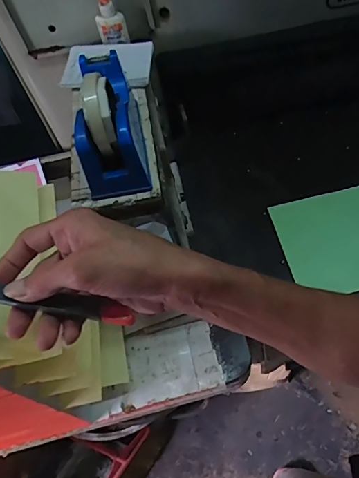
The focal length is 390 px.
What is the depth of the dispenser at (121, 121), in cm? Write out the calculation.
Endpoints: (93, 57), (119, 196)
Real size ~ 16.5 cm
Apparent size = sqrt((119 - 93)**2 + (196 - 57)**2) = 141 px
Depth = focal length * real size / apparent size = 390 * 16.5 / 141 = 45.6 cm
